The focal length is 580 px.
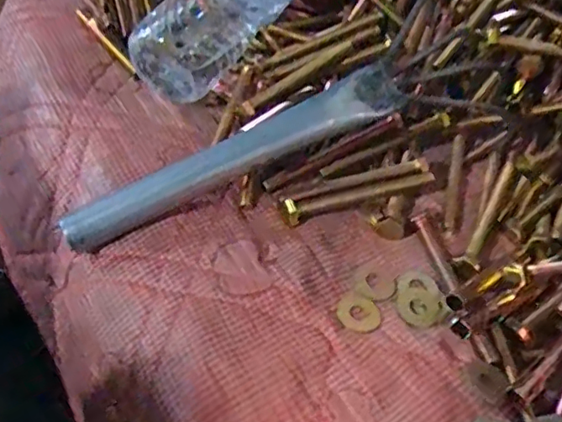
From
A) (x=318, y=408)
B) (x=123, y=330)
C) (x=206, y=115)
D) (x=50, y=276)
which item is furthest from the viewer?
(x=206, y=115)

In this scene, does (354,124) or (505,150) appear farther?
(505,150)

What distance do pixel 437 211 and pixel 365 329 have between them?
0.109 meters

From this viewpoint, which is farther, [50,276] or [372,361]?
[50,276]

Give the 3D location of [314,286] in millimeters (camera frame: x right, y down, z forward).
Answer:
(19, 43, 329)

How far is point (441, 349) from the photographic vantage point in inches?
12.33

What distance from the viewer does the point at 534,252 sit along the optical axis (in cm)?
36.8

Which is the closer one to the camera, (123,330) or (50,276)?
(123,330)

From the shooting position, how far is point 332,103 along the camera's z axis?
36.1 centimetres

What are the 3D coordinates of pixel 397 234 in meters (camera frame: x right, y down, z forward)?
(0.074, 0.015, 0.366)

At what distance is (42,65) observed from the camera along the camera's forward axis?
16.36 inches

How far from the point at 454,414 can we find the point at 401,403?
0.090 feet

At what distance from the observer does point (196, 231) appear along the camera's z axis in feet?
1.124

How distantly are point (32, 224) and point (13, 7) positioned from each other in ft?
0.695

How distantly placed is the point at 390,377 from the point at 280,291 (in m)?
0.074

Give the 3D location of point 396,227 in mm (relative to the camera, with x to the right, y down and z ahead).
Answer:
(74, 10, 369)

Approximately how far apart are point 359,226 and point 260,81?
127 millimetres

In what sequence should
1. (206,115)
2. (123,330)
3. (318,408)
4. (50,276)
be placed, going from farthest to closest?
1. (206,115)
2. (50,276)
3. (123,330)
4. (318,408)

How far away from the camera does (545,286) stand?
1.134ft

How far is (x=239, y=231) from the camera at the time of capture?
34.5 cm

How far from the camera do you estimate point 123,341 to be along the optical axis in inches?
12.38

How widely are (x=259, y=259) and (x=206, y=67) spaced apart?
15.0 cm

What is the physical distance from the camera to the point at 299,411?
0.277 metres
